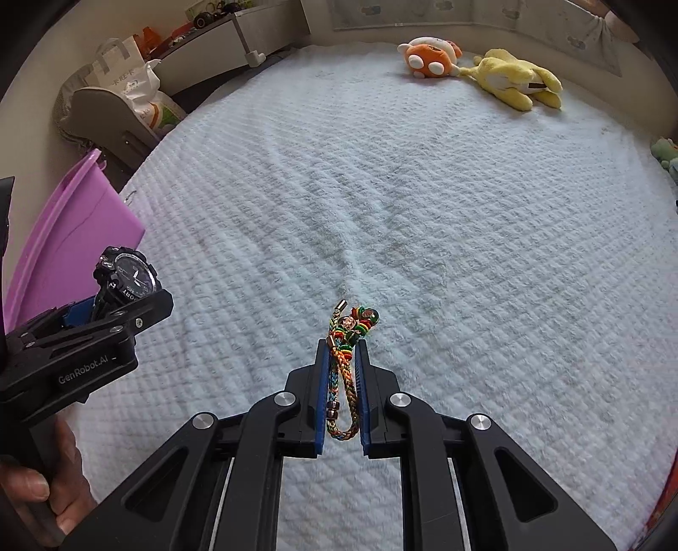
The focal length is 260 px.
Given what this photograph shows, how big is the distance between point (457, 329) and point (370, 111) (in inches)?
15.39

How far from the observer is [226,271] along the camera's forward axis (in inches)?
11.20

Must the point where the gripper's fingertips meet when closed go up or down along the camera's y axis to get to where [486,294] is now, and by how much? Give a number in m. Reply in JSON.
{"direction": "up", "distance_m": 0.031}

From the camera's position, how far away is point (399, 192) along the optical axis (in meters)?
0.286

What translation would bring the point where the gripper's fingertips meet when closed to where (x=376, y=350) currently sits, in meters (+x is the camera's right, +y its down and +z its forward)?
(0.028, 0.015, 0.083)

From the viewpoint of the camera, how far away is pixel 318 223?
0.284 meters

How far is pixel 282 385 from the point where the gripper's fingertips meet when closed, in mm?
112

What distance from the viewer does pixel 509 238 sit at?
236 millimetres

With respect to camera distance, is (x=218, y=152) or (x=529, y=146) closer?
(x=529, y=146)

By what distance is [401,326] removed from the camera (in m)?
0.217

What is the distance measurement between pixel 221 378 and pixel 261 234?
0.170 m

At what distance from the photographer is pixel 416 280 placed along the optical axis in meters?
0.233

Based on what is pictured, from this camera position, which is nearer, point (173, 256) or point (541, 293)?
point (541, 293)

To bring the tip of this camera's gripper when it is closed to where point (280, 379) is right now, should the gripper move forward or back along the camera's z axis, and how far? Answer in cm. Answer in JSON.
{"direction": "forward", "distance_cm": 9.0}

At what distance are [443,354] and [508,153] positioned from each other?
0.321m

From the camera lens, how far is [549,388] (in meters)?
0.168

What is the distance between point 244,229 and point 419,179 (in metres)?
0.226

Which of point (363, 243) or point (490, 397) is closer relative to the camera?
point (490, 397)

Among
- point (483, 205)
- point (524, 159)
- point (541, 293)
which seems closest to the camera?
point (541, 293)

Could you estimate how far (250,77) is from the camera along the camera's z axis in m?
0.619

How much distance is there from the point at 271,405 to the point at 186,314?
256 mm

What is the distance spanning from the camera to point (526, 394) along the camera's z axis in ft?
0.565

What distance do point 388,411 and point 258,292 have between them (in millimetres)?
220

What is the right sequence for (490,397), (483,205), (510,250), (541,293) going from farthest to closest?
(483,205) → (510,250) → (541,293) → (490,397)

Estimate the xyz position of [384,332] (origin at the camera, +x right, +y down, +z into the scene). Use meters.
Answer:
(0.037, 0.037, 0.217)

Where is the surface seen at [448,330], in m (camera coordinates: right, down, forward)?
(0.094, 0.036, 0.211)

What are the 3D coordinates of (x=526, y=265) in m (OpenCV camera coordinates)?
(0.193, -0.024, 0.221)
